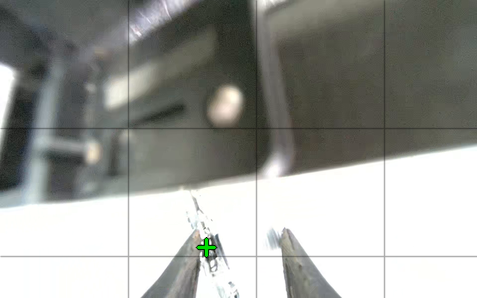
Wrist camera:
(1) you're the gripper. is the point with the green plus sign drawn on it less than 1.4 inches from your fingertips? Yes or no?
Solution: Yes.
